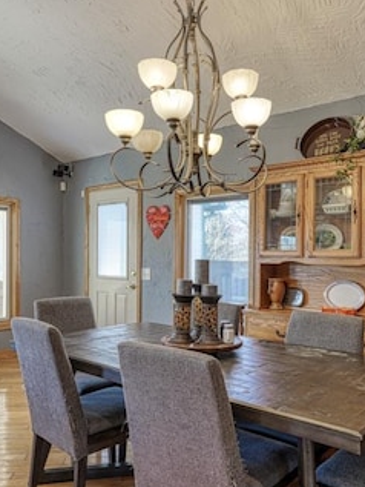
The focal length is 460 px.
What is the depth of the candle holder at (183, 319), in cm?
225.8
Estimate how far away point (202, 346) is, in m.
2.22
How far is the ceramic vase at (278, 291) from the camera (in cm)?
369.5
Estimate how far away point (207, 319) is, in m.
2.28
